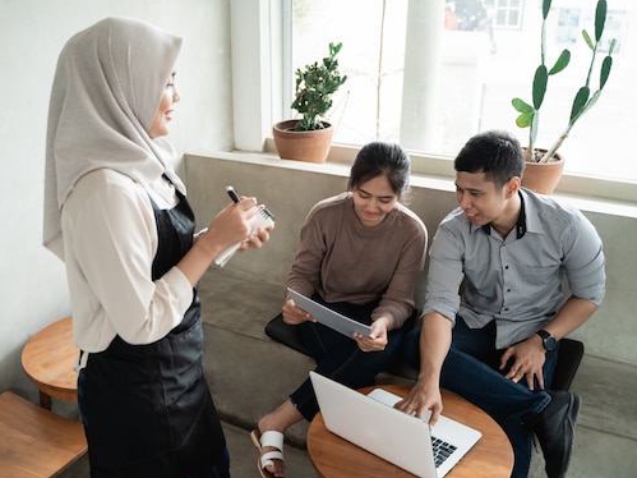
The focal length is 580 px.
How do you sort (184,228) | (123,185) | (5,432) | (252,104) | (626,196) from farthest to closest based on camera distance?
(252,104), (626,196), (5,432), (184,228), (123,185)

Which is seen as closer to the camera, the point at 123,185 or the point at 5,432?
the point at 123,185

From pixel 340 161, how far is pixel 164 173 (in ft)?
5.96

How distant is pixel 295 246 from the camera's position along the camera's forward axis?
274 centimetres

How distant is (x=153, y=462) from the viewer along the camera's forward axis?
139cm

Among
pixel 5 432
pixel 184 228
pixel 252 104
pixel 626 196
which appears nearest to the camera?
pixel 184 228

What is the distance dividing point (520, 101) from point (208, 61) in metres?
1.50

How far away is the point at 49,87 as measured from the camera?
2.08 metres

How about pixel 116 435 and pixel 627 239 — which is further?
pixel 627 239

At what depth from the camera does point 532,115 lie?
7.71ft

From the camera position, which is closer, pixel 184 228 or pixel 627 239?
pixel 184 228

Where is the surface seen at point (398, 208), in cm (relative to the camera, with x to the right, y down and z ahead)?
(30, -11, 221)

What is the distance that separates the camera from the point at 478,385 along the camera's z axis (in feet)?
6.15

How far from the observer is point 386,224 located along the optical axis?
7.18ft

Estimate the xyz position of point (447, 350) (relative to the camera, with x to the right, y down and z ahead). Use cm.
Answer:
(42, 37, 192)

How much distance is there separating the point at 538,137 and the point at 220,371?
1758 mm

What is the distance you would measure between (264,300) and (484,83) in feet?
4.69

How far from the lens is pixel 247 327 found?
8.09 ft

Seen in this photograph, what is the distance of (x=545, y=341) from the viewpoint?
6.51ft

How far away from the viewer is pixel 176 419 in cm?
140

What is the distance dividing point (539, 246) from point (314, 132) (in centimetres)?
118

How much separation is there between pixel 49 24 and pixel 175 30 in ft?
2.27

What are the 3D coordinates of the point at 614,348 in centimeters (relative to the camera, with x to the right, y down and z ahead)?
(115, 43, 231)
